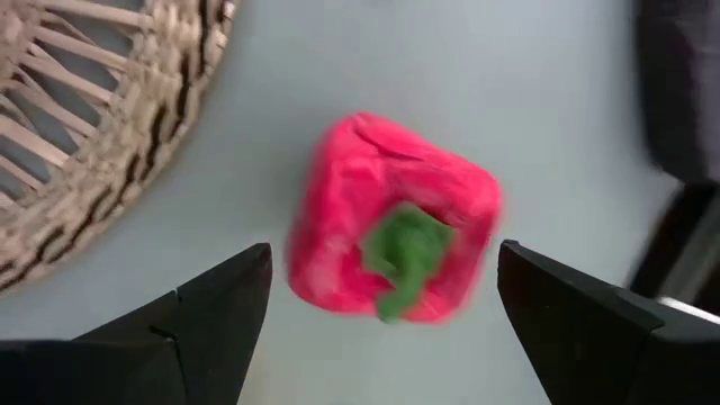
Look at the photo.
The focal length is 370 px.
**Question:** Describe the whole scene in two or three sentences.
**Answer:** A pinkish-red pepper with a green stem sits on a pale grey surface, between the two black jaws of a gripper. Part of a woven, straw-coloured item shows at the upper left. Blurry dark objects are partly visible along the right edge.

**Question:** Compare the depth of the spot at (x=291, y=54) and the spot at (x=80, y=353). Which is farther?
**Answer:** The spot at (x=291, y=54).

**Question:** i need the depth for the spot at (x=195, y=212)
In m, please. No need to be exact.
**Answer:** 0.17 meters.

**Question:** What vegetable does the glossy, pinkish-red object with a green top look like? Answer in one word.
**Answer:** Pepper

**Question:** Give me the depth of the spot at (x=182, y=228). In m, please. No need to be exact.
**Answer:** 0.17 meters.

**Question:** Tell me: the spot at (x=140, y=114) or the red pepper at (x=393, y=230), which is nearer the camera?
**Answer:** The red pepper at (x=393, y=230).

